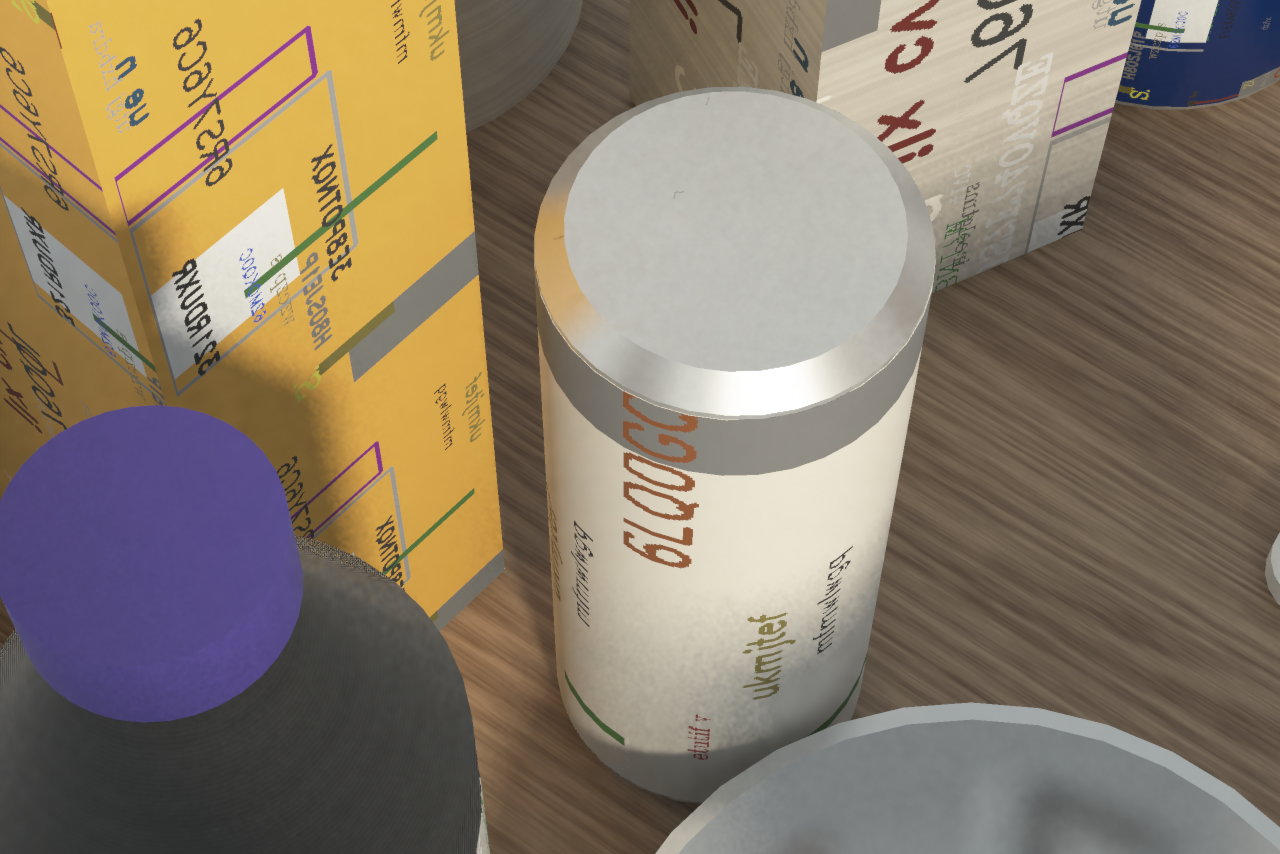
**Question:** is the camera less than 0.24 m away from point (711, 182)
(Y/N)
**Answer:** N

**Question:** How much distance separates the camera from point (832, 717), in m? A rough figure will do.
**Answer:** 0.42 m

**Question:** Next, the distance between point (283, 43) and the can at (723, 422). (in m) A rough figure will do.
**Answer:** 0.07 m

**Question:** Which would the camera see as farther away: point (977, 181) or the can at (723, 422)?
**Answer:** Point (977, 181)

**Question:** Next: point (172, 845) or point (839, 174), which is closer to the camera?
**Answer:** Point (172, 845)

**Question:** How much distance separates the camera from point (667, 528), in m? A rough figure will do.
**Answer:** 0.35 m

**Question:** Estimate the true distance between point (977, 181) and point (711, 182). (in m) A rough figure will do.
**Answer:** 0.14 m

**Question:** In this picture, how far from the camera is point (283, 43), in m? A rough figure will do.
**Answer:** 0.30 m

